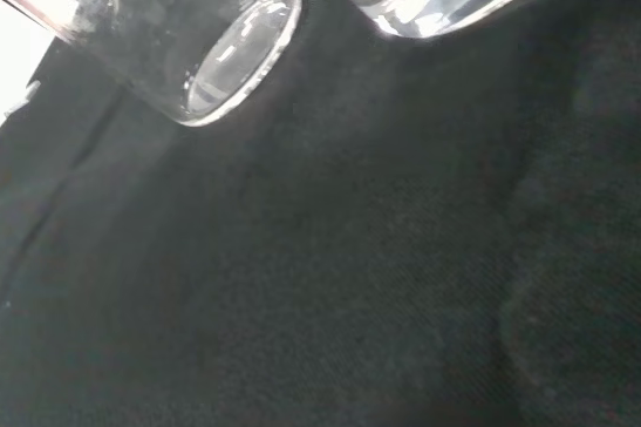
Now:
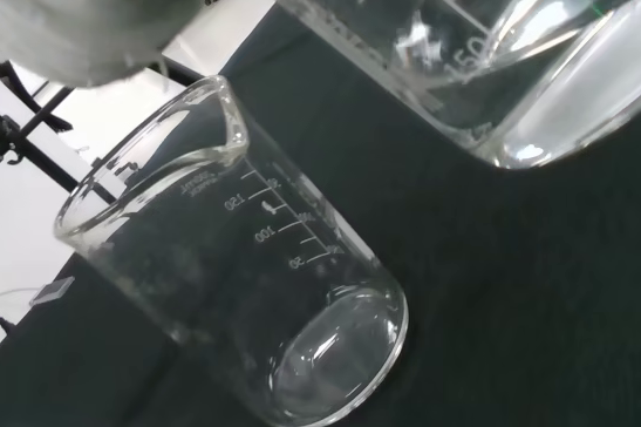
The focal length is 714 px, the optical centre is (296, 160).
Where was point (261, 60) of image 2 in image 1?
out of view
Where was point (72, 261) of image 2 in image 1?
[39, 69]
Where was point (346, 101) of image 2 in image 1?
out of view
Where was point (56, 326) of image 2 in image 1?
[26, 122]
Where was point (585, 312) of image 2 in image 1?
out of view
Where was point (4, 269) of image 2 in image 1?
hidden
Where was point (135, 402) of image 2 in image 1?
[83, 152]
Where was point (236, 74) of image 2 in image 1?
out of view
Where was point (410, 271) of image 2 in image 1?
out of view
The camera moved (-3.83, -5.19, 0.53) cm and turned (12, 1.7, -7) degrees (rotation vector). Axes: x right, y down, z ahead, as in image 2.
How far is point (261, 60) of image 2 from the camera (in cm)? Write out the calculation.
Match in image 1: out of view, so can't triangulate
Depth by eye ≈ 60.3 cm
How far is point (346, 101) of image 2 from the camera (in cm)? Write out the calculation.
Match in image 1: out of view, so can't triangulate
Depth by eye ≈ 41.1 cm
